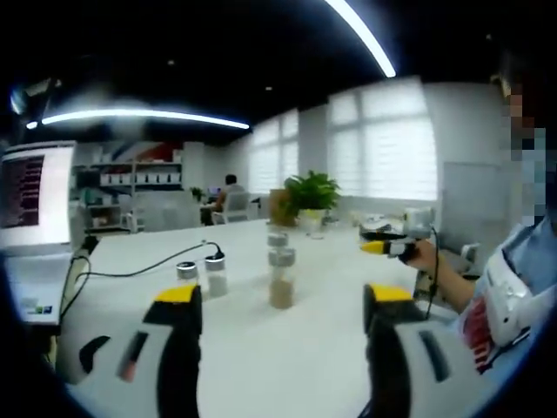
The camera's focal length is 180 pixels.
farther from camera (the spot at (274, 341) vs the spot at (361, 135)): the spot at (361, 135)
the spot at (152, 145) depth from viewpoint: 3.9 m
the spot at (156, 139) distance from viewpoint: 3.9 m
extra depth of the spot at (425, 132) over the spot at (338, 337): 1.5 m
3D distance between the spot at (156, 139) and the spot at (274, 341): 5.5 m
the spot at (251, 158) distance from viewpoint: 4.4 m
